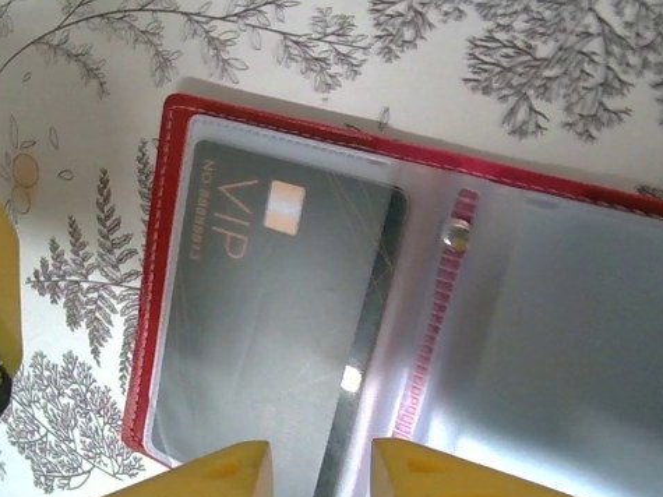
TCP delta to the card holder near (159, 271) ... Left: 0.043 m, then up: 0.005 m, then forward: 0.064 m
